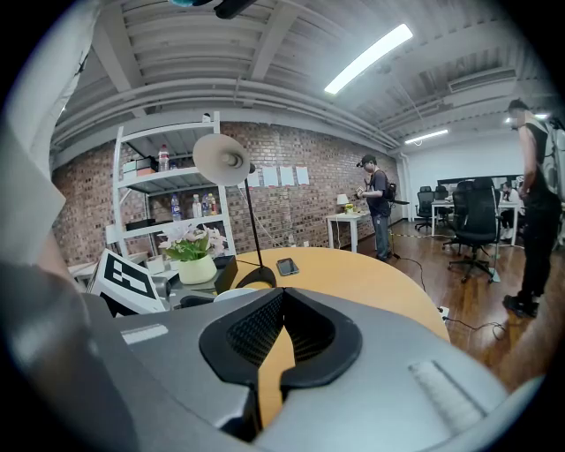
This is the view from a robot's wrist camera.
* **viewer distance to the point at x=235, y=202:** 163.0 cm
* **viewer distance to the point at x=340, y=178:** 239.5 cm
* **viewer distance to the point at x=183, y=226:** 34.5 cm
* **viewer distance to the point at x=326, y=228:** 226.3 cm
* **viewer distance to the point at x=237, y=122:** 157.3 cm
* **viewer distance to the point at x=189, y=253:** 35.7 cm
